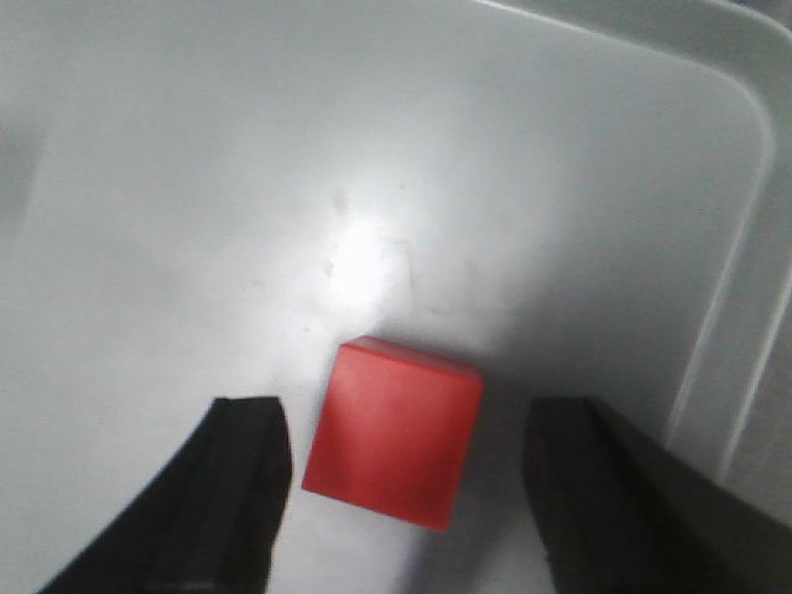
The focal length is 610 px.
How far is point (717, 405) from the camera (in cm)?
16.5
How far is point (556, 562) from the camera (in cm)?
9.1
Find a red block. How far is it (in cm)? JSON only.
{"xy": [389, 451], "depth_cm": 14.7}
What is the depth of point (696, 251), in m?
0.179
